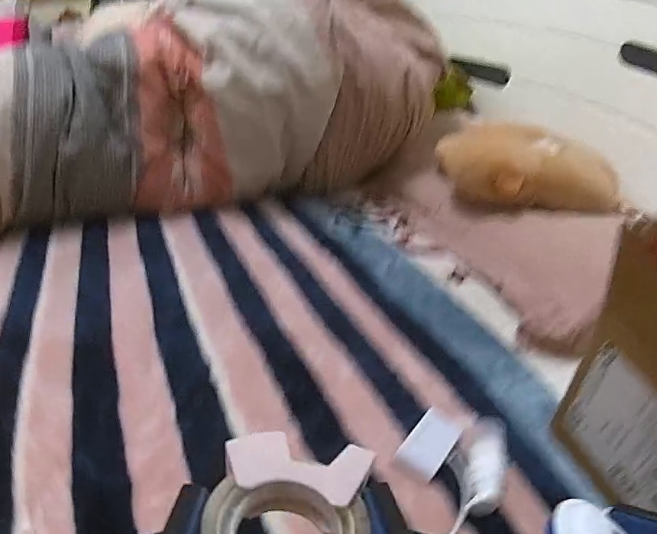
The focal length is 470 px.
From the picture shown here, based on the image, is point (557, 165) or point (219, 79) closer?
point (219, 79)

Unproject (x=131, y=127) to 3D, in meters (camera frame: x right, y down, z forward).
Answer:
(-0.221, -0.174, 0.500)

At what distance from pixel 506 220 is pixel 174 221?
40.6 cm

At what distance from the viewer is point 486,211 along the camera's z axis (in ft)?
1.885

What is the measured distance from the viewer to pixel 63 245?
0.471m

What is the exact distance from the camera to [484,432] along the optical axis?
27.9 cm

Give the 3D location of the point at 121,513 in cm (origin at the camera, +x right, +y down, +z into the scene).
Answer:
(-10.5, 12.1, 19.4)

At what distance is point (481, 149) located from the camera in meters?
0.561

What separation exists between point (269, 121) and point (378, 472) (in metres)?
0.437

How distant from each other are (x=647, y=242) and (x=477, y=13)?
43.41 inches

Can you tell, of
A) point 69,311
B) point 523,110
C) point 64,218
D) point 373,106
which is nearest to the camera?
point 69,311

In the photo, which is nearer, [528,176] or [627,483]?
[627,483]

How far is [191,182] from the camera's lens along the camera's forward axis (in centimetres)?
57.1

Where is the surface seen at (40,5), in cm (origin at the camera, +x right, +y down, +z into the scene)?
(-152.7, -161.6, 200.4)

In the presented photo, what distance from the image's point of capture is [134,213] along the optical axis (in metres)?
0.568

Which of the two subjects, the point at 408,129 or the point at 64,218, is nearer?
the point at 64,218

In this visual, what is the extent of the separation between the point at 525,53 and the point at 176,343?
1006 mm

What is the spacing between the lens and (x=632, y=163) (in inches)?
28.36

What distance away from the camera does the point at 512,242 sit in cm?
50.3

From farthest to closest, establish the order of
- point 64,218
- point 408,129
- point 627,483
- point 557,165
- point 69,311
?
point 408,129 → point 557,165 → point 64,218 → point 69,311 → point 627,483

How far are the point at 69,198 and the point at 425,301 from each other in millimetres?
416

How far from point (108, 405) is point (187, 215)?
36.5 centimetres

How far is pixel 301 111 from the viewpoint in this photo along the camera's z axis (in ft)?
1.861
